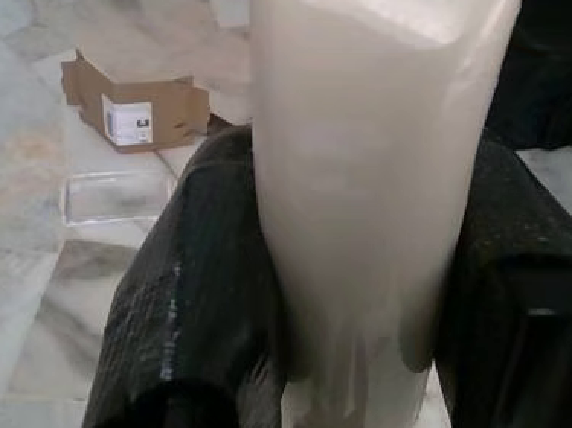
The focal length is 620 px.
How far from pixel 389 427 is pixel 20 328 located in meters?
0.872

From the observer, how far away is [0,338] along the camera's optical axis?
2.766ft

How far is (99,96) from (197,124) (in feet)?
0.557

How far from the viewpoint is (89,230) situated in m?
0.965

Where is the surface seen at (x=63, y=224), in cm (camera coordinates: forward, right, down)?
(96.5, -35.0, 1.6)

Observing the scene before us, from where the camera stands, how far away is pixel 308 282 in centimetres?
6.4

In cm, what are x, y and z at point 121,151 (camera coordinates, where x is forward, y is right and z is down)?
(106.3, -28.7, -10.9)

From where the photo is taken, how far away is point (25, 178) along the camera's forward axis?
3.327 feet

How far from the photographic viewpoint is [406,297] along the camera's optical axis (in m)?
0.064

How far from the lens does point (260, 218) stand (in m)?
0.065

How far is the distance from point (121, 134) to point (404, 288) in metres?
1.015

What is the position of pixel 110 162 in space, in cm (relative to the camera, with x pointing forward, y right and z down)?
(106.0, -30.4, -9.0)

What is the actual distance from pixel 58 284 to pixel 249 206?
905 millimetres

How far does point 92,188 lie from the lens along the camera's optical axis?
101.8 centimetres

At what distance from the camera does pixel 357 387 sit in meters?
0.072

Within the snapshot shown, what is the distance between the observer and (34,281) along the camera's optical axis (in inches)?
35.45
